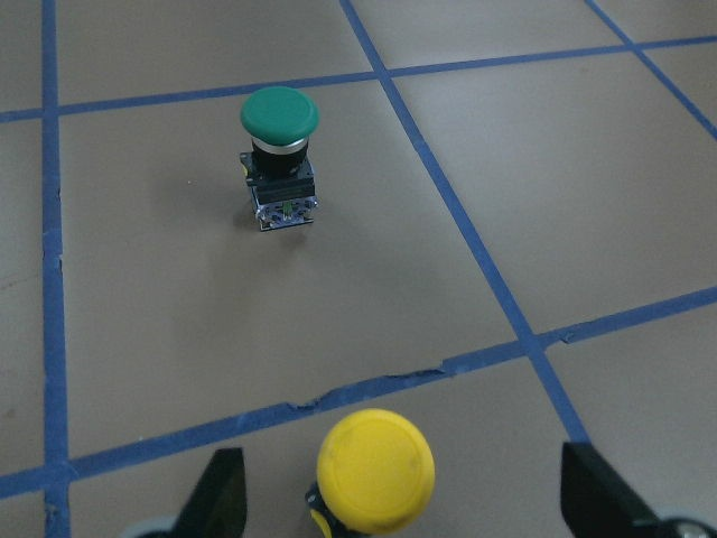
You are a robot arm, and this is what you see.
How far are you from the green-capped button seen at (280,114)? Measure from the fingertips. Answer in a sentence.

Distance from the claw tips to the green-capped button seen at (280,114) is estimated at 173 mm.

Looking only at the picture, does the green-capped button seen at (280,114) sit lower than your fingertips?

No.

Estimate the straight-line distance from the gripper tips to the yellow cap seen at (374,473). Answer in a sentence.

The Euclidean distance from the gripper fingertips to the yellow cap seen at (374,473) is 13 mm.

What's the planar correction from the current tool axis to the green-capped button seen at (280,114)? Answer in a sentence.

In the tool frame, pointing the fingers straight at the green-capped button seen at (280,114) calls for a shift of 52 mm left and 125 mm up.

